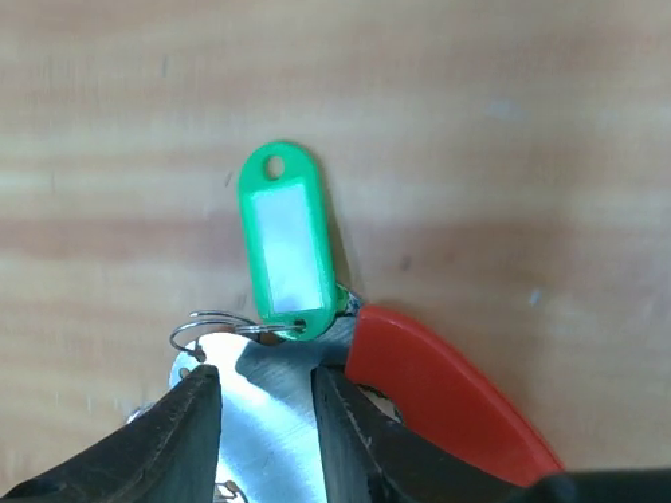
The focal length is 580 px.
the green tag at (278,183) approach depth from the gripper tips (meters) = 0.031
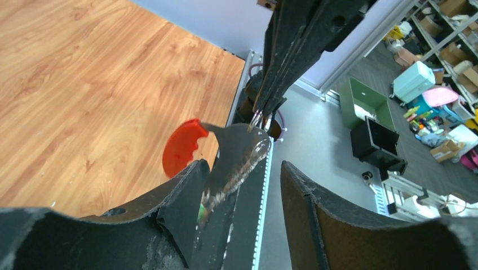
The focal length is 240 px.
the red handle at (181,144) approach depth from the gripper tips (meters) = 0.052
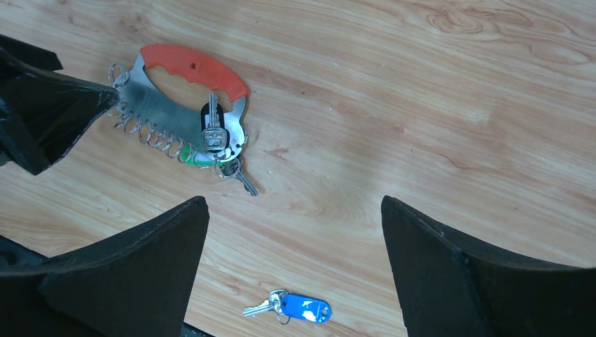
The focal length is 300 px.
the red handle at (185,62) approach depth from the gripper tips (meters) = 0.182
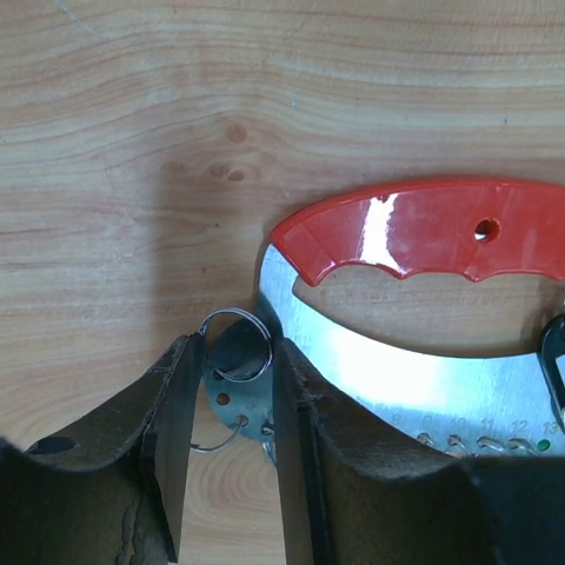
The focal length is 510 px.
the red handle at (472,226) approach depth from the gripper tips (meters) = 0.022
